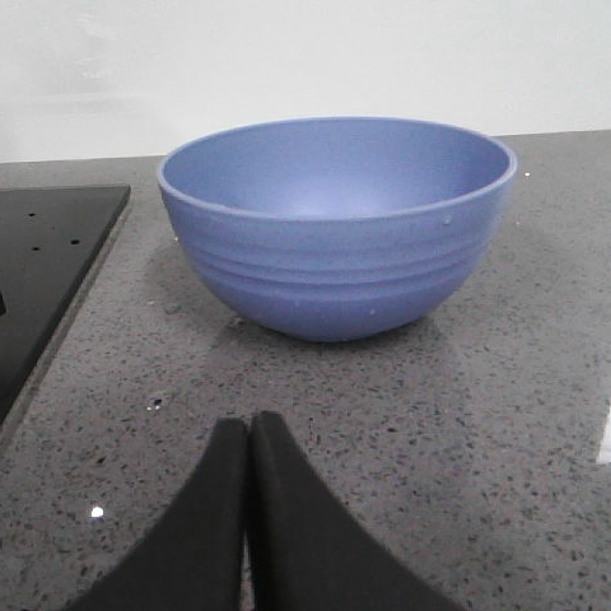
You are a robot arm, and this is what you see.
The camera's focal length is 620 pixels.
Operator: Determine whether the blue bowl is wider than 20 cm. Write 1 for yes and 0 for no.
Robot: 0
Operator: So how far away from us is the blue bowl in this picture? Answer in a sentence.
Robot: The blue bowl lies at roughly 20.1 cm from the camera.
